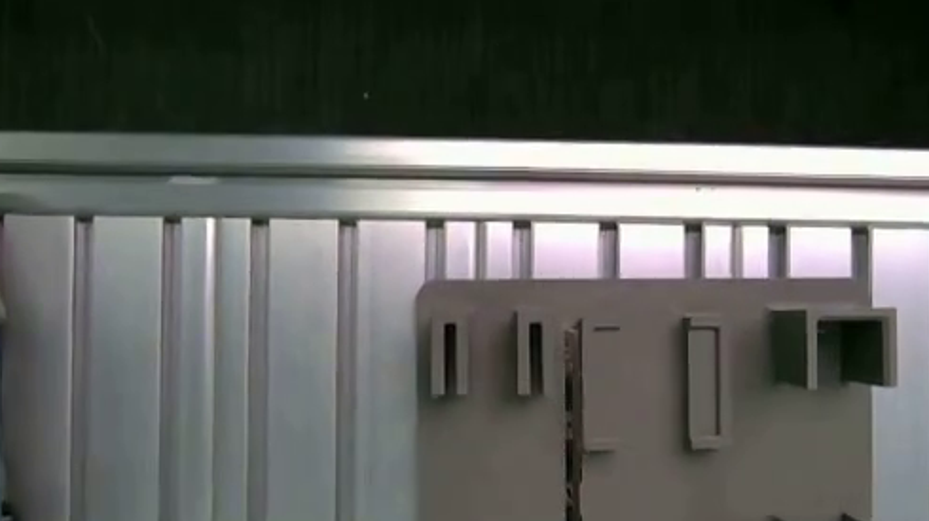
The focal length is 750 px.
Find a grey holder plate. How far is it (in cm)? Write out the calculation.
Position in the image: (725, 412)
Edges: (420, 494), (869, 491)
Apparent size = sqrt((869 - 420)**2 + (494 - 491)**2) = 449 px
Actual size ~ 20.5 cm
Depth = focal length * actual size / apparent size = 750 * 20.5 / 449 = 34.2 cm
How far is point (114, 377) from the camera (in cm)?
33.5
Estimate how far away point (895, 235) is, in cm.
35.1
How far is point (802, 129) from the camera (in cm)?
119.1
